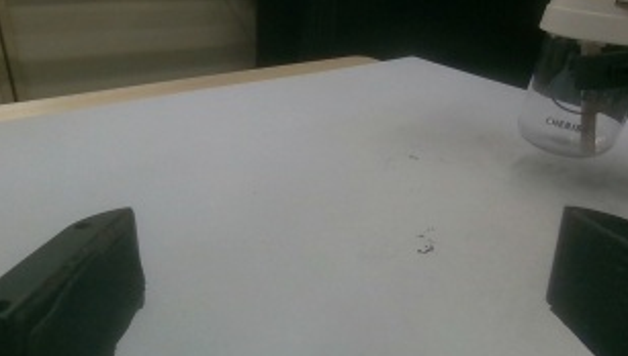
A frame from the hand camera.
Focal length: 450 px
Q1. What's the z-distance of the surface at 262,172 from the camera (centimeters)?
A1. Somewhere near 32.5cm.

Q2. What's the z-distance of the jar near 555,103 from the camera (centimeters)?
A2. Somewhere near 33.3cm.

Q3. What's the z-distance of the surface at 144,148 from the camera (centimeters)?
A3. Somewhere near 33.8cm.

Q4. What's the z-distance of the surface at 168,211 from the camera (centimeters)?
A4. Somewhere near 26.8cm.

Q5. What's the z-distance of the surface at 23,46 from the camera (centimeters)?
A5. Somewhere near 130.7cm.

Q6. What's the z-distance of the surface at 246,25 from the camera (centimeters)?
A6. Somewhere near 180.7cm.

